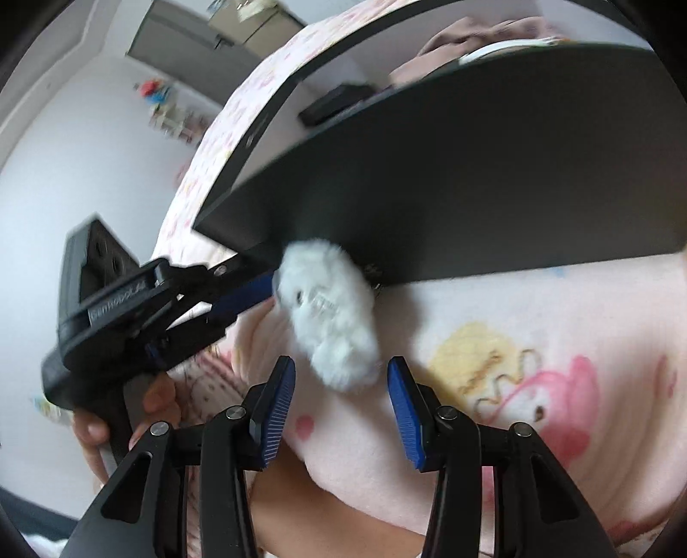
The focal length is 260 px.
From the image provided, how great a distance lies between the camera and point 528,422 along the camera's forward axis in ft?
0.277

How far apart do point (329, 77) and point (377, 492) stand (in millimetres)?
367

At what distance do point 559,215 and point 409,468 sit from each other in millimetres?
132

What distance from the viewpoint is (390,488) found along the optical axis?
0.360 feet

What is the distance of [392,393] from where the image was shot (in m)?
0.106

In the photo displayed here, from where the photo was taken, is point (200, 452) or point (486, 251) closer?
point (200, 452)

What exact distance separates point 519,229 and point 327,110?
21.5 cm

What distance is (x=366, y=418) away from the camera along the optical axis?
0.422ft

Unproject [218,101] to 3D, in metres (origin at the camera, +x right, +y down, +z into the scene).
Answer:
(-1.308, -2.063, 2.069)

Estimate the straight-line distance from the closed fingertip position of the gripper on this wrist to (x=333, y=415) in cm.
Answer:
3.5

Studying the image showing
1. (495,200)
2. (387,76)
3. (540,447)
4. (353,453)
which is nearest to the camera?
(540,447)

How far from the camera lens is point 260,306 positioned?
0.229 metres

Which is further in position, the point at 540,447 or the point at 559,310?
the point at 559,310

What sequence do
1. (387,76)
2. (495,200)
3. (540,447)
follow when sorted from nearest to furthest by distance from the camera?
(540,447)
(495,200)
(387,76)

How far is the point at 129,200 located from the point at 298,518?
2450mm

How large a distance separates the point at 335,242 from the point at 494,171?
8.3cm

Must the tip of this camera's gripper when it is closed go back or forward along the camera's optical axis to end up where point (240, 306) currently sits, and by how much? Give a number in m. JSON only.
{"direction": "forward", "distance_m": 0.041}

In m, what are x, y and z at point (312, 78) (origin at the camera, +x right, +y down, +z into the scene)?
(-0.031, -0.243, 0.226)

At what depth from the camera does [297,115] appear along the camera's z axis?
22.9cm

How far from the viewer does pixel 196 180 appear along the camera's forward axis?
777 mm

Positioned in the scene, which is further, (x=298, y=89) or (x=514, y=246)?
(x=298, y=89)

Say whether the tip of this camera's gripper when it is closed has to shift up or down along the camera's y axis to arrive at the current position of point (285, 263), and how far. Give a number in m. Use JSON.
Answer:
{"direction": "up", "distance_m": 0.052}

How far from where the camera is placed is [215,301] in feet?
0.433

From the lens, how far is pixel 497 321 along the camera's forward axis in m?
0.111

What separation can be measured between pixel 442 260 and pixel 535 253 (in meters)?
0.047

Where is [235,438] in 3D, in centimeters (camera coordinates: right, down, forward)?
(-3.2, 4.4, 6.8)

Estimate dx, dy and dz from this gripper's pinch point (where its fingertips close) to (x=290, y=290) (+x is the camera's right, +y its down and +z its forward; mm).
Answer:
(-26, -38, 1)
